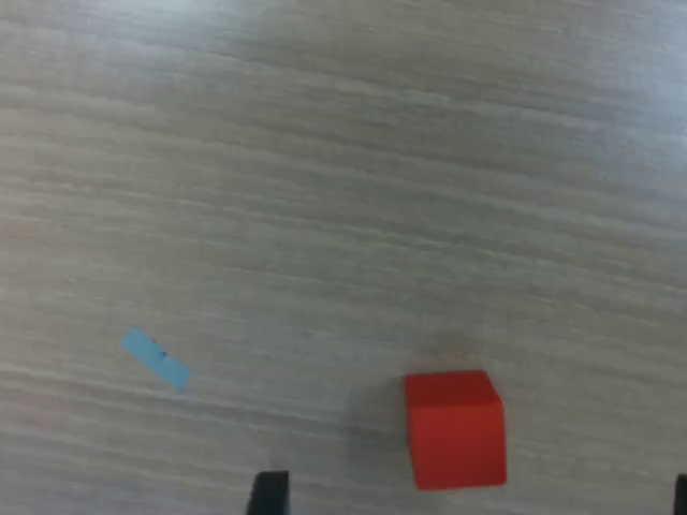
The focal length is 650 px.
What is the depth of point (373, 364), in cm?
20.4
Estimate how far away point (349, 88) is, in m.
0.188
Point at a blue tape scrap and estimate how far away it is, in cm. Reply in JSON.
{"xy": [136, 342], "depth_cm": 20.3}
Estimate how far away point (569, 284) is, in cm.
19.9
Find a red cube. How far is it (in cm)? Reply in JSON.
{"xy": [456, 423], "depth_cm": 18.1}
